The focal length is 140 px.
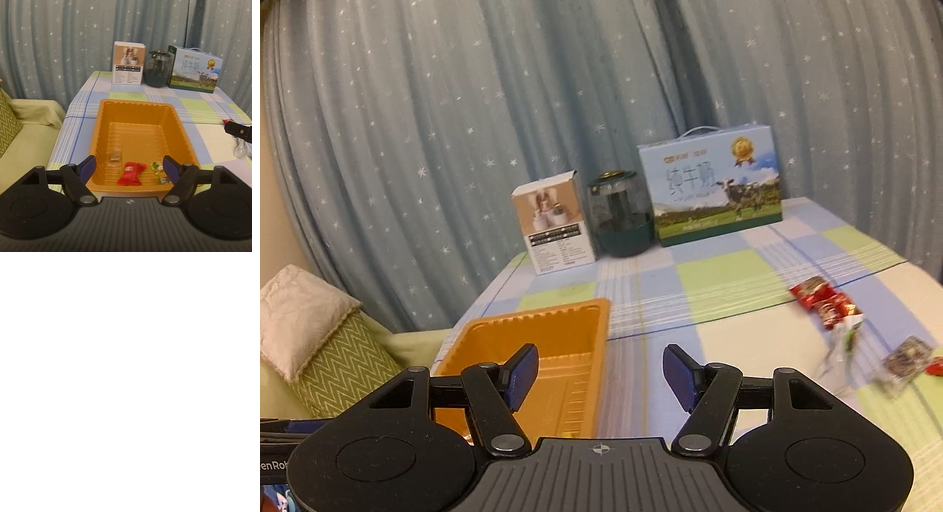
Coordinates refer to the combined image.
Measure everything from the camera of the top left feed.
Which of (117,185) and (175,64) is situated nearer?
(117,185)

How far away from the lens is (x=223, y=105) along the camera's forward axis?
0.590 m

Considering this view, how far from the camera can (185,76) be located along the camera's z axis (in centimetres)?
62.7

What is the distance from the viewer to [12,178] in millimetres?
540

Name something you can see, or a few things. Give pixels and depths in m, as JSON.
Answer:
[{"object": "white box", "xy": [128, 65], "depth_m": 0.594}, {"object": "milk carton box", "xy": [193, 71], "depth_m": 0.611}, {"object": "yellow-green candy", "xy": [158, 166], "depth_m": 0.310}, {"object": "dark green jar", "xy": [158, 71], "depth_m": 0.611}, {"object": "small brown packet", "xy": [114, 156], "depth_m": 0.324}, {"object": "orange tray", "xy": [139, 110], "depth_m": 0.416}]

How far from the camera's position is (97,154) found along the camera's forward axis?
0.272 m

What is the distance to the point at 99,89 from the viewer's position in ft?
1.934

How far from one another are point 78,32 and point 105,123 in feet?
2.104

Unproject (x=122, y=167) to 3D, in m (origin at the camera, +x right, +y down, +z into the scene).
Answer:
(-0.009, 0.092, 0.315)

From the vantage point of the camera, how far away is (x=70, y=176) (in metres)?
0.083

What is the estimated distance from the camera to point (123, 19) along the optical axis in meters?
0.630

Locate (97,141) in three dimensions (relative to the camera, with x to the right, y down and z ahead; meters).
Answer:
(-0.058, 0.031, 0.283)

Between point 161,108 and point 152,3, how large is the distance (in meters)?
0.680

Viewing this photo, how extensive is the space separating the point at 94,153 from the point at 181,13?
77.6cm

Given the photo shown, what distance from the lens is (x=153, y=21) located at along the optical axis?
0.681 meters

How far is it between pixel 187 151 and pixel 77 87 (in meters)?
0.819

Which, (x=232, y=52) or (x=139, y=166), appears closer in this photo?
(x=139, y=166)

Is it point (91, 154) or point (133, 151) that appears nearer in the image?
point (91, 154)
